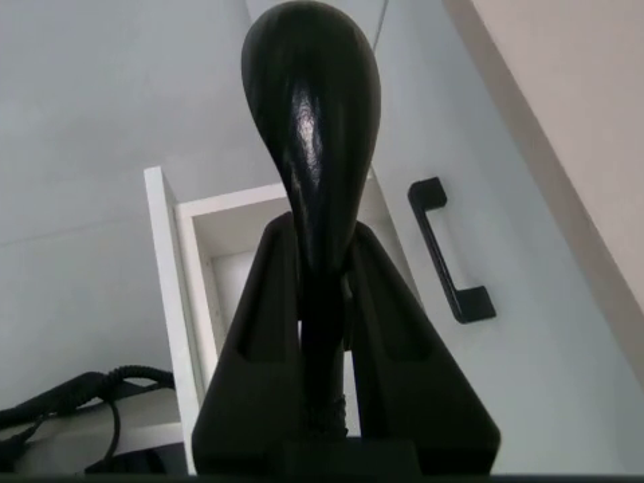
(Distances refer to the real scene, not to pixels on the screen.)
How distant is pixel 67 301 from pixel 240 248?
0.593 m

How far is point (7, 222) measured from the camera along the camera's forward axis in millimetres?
991

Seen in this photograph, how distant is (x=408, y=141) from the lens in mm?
365

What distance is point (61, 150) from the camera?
105.7cm

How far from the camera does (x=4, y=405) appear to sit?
2.783ft

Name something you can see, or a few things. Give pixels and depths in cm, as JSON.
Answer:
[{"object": "black spoon", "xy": [310, 93], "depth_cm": 10.9}]

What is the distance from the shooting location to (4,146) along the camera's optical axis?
1.061m

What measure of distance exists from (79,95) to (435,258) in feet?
3.812

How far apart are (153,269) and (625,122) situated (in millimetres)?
924

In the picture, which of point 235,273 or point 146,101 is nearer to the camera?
point 235,273

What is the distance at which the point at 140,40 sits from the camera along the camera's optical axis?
46.29 inches

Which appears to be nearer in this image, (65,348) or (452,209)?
(452,209)

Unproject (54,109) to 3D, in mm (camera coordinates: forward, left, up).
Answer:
(1101, 714, 352)

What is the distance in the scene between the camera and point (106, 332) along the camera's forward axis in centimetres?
90.4

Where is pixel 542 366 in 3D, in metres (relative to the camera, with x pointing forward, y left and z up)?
(0.245, -0.118, -0.068)

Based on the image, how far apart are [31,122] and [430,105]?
1164mm

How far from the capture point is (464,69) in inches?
10.10

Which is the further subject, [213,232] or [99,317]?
[99,317]
